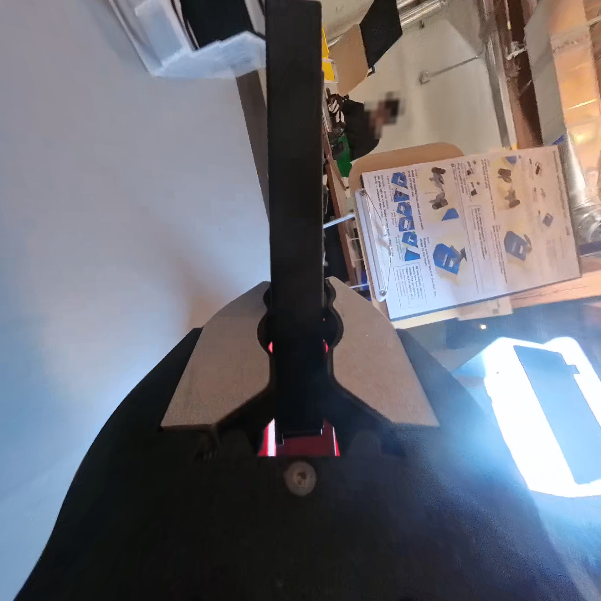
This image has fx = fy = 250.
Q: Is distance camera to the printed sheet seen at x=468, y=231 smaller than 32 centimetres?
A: No
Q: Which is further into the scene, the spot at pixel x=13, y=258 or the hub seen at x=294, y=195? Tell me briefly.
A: Looks like the spot at pixel x=13, y=258.
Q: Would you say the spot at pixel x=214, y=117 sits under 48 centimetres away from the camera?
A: Yes
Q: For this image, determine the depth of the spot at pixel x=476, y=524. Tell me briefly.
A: Looks like 4.3 centimetres.
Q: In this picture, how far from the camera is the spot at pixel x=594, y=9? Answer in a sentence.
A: It's 232.4 centimetres away.
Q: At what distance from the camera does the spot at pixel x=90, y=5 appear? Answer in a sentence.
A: That's 19.2 centimetres.
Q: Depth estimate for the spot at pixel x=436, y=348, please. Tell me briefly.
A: Estimated at 390.3 centimetres.
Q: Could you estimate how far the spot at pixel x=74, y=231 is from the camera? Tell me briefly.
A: About 15.2 centimetres.
